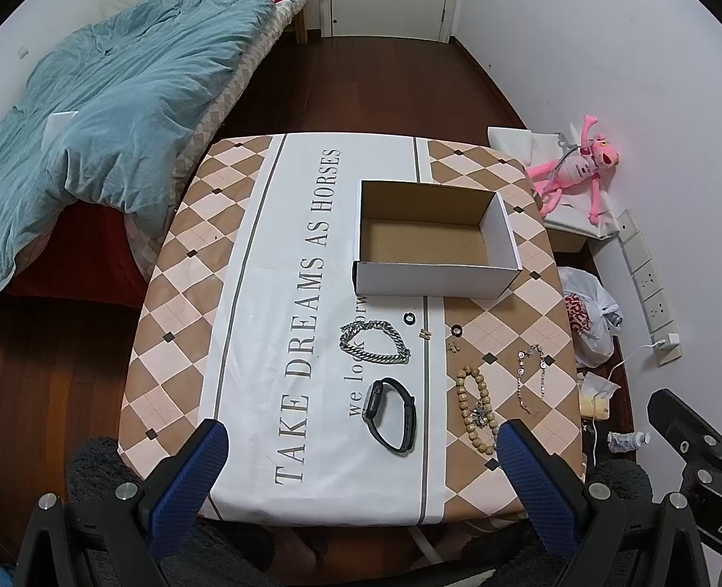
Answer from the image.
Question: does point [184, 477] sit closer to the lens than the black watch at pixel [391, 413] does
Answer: Yep

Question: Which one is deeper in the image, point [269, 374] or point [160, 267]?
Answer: Point [160, 267]

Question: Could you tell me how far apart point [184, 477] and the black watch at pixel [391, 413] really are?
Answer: 27 cm

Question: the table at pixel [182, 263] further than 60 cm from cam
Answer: Nope

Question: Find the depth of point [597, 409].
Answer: 65 cm

